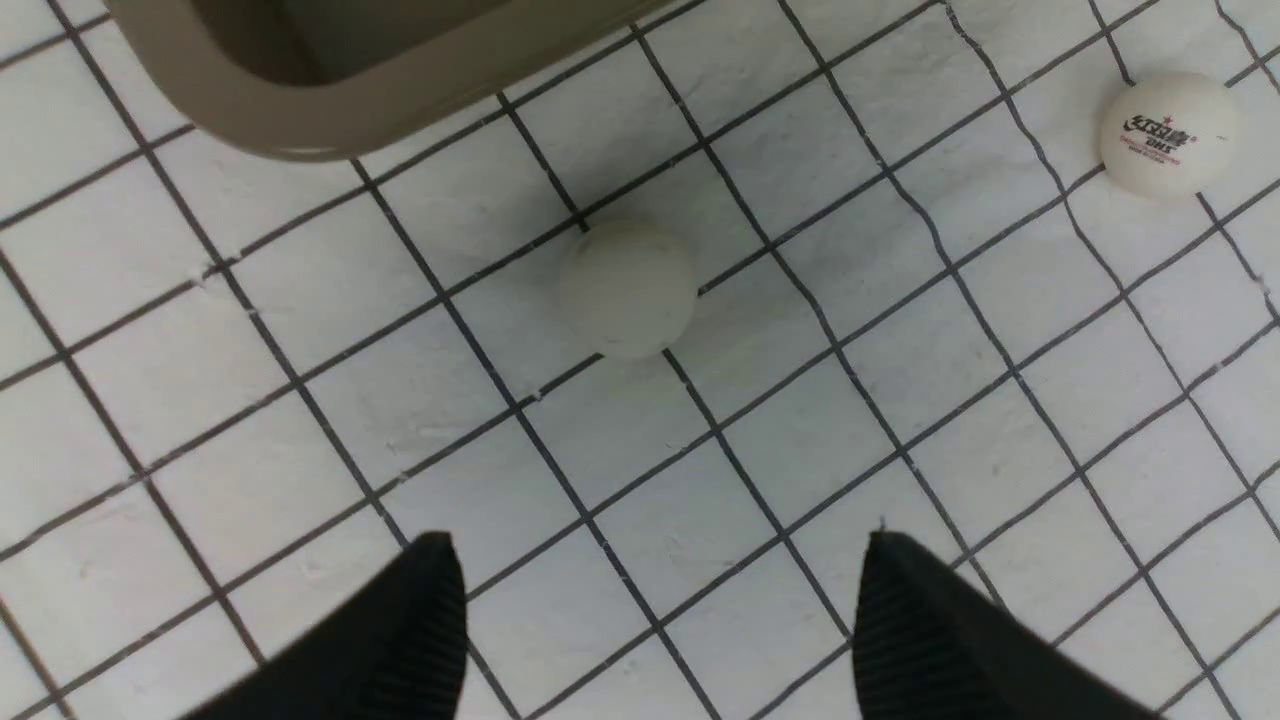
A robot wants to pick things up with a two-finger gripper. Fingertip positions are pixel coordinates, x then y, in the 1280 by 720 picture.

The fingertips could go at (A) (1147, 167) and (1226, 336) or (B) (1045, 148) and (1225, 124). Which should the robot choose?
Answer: B

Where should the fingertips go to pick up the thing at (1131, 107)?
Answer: [[1096, 70], [1182, 233]]

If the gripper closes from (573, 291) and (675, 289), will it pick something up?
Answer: No

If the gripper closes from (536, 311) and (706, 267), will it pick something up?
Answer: Yes

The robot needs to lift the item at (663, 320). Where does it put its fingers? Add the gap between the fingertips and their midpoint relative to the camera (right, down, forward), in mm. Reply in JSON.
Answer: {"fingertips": [[539, 233], [707, 355]], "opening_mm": 62, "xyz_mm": [-6, -23, 273]}

